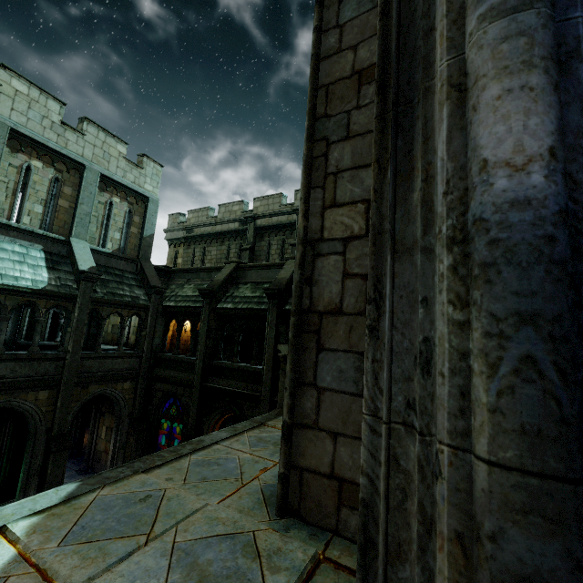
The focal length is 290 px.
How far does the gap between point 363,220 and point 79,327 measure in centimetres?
1289

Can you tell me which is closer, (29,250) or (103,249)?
(29,250)

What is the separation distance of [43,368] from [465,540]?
1401cm

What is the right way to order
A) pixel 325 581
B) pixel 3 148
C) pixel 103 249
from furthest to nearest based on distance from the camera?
pixel 103 249
pixel 3 148
pixel 325 581

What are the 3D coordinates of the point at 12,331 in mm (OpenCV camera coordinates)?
(-13492, 1915, 14086)

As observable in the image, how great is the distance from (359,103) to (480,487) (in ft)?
10.1

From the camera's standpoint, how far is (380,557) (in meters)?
0.73

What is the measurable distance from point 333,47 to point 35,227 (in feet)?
44.7

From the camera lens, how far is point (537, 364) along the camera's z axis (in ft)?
1.70

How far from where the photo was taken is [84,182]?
12898 millimetres

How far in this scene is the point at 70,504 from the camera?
2291mm

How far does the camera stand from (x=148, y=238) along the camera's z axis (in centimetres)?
1567

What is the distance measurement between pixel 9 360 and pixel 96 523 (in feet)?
36.7

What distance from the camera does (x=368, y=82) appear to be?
2.74 meters

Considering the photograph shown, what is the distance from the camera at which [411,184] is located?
0.85m

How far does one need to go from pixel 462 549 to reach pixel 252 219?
1864cm

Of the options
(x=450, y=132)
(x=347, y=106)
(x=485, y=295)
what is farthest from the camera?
(x=347, y=106)

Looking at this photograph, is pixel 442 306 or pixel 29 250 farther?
pixel 29 250

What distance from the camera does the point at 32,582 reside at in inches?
64.0

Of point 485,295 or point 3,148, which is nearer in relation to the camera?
point 485,295

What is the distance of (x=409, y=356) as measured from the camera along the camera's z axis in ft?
2.55

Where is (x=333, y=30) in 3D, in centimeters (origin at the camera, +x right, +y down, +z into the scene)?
(44, -273, 304)

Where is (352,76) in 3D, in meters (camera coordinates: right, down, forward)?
(0.60, -2.08, 2.82)
